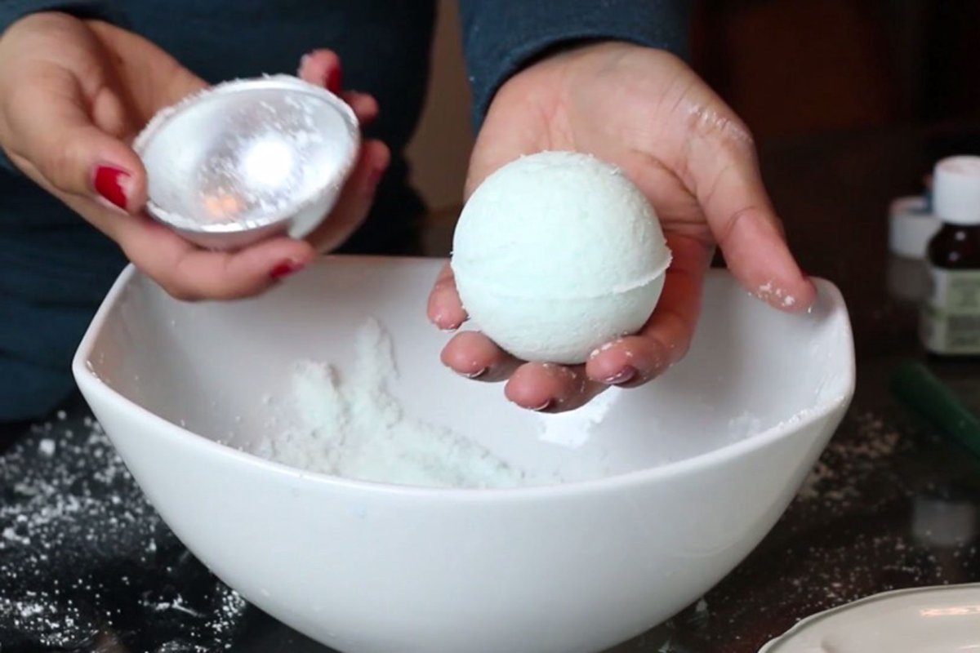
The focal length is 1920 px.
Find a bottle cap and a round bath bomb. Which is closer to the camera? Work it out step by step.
Bottle cap: at (910, 226), depth ≈ 82.3 cm
Round bath bomb: at (559, 255), depth ≈ 57.4 cm
Compare the depths: 57.4 < 82.3
Closer: round bath bomb
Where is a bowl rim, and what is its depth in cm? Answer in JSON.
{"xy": [477, 495], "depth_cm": 49.6}
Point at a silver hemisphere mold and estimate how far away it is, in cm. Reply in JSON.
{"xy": [249, 160], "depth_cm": 63.6}
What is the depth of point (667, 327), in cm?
58.9
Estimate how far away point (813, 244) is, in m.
0.849
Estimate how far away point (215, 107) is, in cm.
64.1
